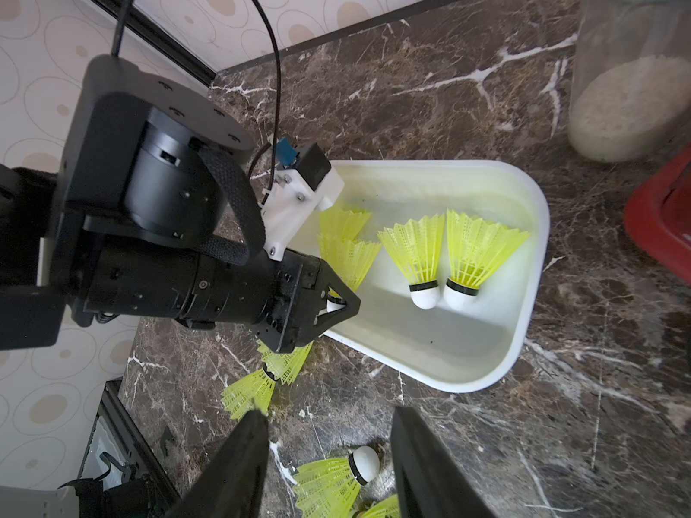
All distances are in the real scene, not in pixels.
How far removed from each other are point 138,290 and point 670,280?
1.116ft

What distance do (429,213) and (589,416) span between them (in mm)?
194

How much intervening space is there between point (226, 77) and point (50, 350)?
0.653 metres

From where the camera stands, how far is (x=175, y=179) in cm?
12.7

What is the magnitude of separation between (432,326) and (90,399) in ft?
2.614

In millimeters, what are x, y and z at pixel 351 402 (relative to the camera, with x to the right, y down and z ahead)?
(6, 146, 318)

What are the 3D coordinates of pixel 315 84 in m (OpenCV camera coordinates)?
(-0.048, -0.255, 0.452)

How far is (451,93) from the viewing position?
0.325m

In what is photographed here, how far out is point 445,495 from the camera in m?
0.062

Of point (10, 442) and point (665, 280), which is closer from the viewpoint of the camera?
point (665, 280)

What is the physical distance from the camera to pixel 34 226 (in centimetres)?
12.9

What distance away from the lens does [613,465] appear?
20.7cm

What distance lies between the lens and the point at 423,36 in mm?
360

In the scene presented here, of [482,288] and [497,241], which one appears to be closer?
[497,241]

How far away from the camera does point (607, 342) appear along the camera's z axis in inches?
8.68

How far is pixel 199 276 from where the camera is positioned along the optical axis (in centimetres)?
17.4
